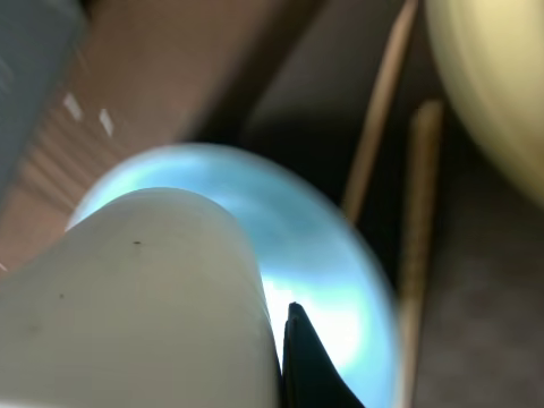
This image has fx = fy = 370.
[request] Could you estimate how far point (306, 130) is from the camera? Roughly is fine. Reply in plain English.
[reply] Roughly 16 cm from the viewpoint.
[request] Estimate the distance between the camera and point (532, 376). Roughly is fine. Reply in plain English.
[reply] Roughly 15 cm from the viewpoint.
[request] How far does point (532, 342) lie from the point of view of this shot? Roughly is fine. Reply in plain English.
[reply] About 15 cm.
[request] Which object lies further away from the lens, point (39, 231) or point (18, 84)? Reply in plain English.
[reply] Point (39, 231) lies farther out.
[request] How far is point (426, 296) from me, looking through this camera? Roughly is fine. Reply in plain English.
[reply] It's 16 cm away.
